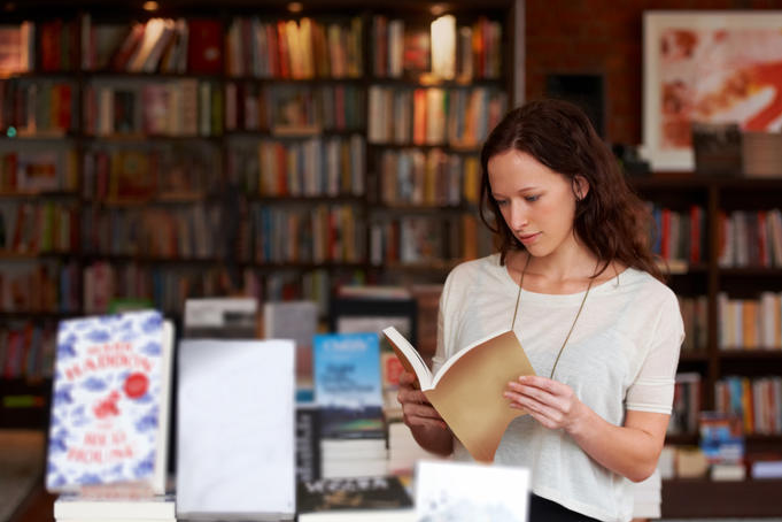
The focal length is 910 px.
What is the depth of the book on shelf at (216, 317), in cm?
288.9
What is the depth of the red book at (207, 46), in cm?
507.4
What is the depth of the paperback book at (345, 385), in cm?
173.7
